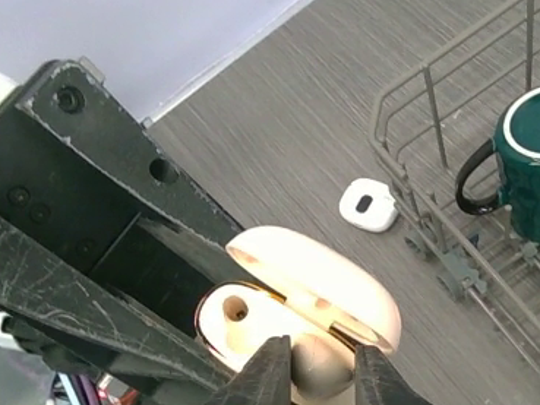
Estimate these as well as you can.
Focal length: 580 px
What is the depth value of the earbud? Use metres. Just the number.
0.150
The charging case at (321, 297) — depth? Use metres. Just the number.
0.145
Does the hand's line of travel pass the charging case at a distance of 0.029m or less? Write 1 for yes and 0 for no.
1
